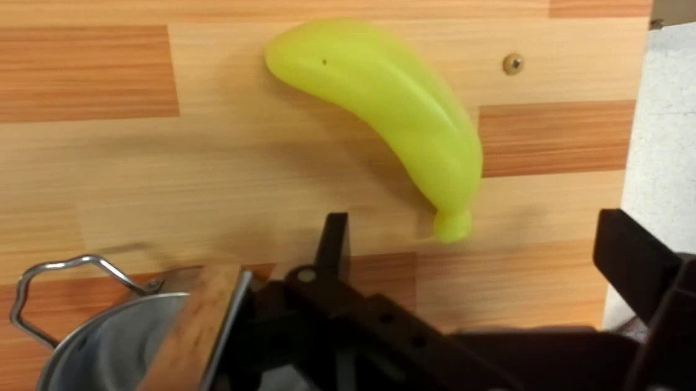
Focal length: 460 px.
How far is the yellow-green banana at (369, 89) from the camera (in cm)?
16.2
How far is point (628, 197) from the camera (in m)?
0.873
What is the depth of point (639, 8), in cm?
17.6
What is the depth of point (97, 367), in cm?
15.6
